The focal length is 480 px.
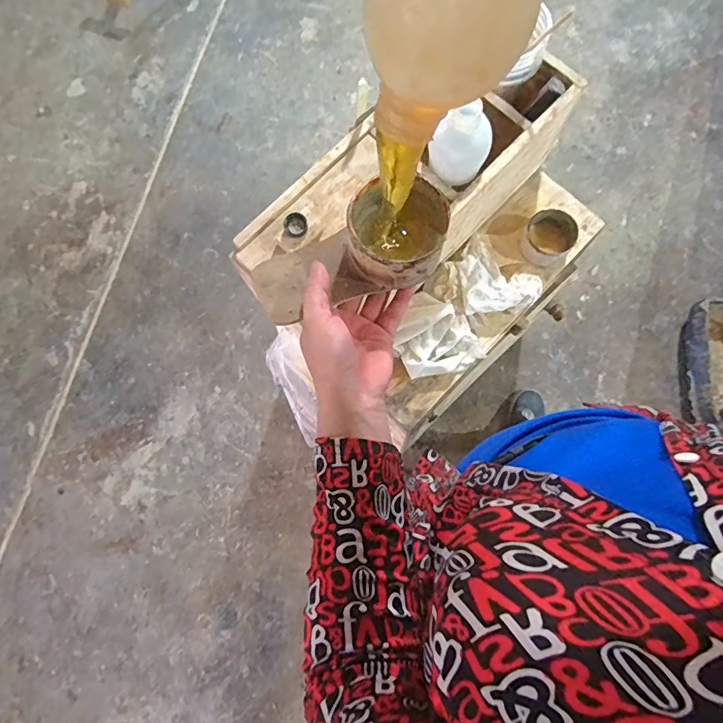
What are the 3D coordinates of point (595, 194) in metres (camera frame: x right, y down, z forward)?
(0.731, -0.522, 1.487)

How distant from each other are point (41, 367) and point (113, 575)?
0.620 meters

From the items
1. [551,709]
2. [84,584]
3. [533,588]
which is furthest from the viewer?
[84,584]

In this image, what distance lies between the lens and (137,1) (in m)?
1.612

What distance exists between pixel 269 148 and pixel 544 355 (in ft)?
3.487

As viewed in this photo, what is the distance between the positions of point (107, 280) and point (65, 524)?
0.701m

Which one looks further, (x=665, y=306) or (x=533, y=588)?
(x=665, y=306)

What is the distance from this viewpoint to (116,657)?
47.87 inches

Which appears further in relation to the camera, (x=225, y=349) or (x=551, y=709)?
(x=225, y=349)

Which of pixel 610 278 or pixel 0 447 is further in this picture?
pixel 610 278

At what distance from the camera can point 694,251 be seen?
1449 millimetres

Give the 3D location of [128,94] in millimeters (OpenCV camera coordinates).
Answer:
(-754, -865, 1543)

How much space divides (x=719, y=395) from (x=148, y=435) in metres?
1.587

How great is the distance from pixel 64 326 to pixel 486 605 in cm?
153.4

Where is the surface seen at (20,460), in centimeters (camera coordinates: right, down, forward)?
(-93.3, 27.2, 130.4)

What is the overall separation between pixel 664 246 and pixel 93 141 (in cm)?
180.7

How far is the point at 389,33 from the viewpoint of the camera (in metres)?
0.199

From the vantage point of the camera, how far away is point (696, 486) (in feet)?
0.757

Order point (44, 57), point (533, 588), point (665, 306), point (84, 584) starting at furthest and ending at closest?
point (44, 57)
point (665, 306)
point (84, 584)
point (533, 588)

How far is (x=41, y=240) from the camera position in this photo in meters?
1.416

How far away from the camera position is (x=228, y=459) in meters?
1.311

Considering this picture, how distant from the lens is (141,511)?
128.2cm

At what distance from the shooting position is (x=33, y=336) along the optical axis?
4.586 ft
